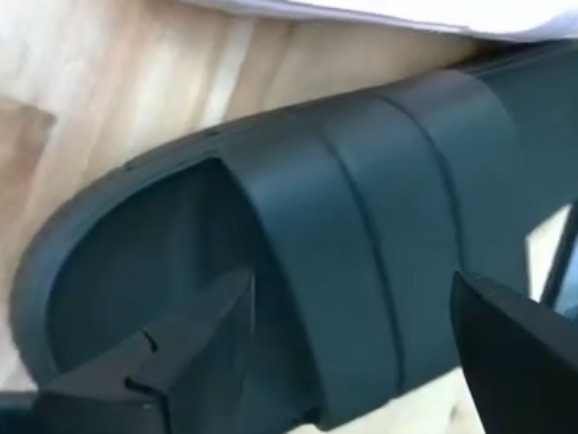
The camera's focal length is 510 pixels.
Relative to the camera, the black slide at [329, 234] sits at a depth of 146mm.
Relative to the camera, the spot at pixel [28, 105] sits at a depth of 141mm.
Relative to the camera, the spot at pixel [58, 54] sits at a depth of 142mm.
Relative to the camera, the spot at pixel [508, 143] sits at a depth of 168mm.
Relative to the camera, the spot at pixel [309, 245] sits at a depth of 145mm.
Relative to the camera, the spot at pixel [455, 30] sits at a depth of 177mm.
